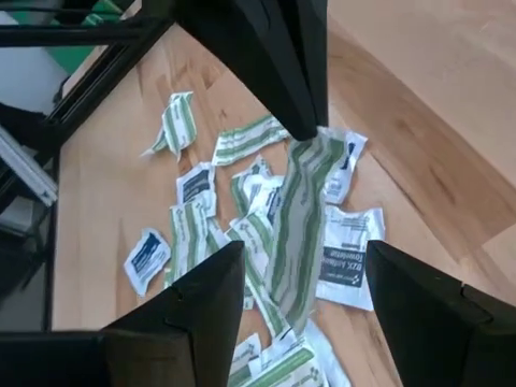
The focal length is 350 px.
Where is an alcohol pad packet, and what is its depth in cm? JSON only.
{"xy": [353, 227], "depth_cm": 20.5}
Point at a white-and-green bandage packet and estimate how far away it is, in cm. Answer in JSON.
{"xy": [243, 140], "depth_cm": 29.4}
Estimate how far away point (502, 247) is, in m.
0.161
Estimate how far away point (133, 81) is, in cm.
47.4
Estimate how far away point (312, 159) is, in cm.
13.9
